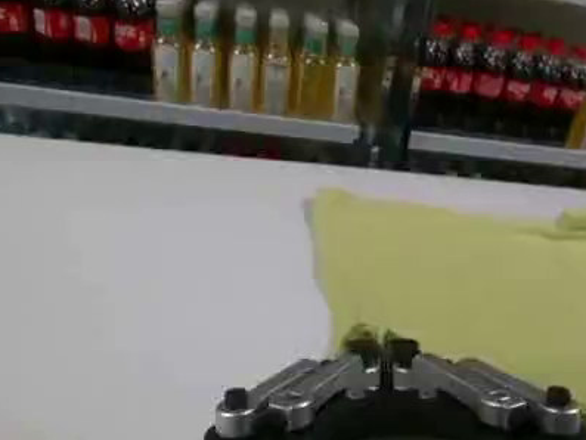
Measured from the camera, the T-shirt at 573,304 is 33.9 cm away.
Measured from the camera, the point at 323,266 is 35.5 cm away.
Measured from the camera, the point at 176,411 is 22.2 cm away.
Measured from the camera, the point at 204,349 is 26.2 cm away.
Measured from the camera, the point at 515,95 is 107.2 cm away.
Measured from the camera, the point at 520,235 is 44.6 cm away.
